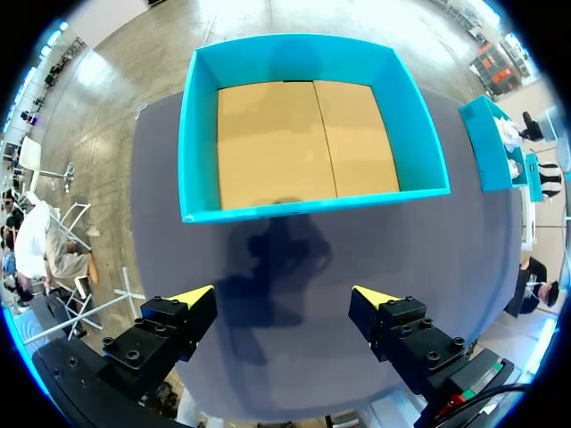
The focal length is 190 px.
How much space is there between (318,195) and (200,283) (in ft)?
0.932

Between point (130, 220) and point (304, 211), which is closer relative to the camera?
point (304, 211)

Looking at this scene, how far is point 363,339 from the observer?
1.107ft

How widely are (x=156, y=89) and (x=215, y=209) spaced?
1.726 m

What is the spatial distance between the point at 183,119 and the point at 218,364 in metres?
0.495

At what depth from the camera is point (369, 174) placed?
1.106ft

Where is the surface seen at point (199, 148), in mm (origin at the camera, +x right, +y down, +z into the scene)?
(-123, -102, 242)

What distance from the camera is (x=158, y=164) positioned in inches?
13.12

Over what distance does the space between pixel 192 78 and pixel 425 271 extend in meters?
0.597

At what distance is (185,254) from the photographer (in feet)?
1.088

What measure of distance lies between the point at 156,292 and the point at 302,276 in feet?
1.069

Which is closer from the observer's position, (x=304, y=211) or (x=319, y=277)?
(x=304, y=211)

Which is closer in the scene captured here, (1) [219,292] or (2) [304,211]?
(2) [304,211]

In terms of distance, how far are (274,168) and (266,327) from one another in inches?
12.28

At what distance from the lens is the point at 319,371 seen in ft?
1.097

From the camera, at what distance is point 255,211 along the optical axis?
194mm

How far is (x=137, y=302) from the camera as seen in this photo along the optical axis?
1.066 metres

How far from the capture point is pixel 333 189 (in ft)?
1.099

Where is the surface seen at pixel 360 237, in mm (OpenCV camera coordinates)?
(147, 37, 340)

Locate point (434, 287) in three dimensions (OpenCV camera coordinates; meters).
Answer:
(0.382, 0.177, 0.344)

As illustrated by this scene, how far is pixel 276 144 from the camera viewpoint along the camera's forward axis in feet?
1.092
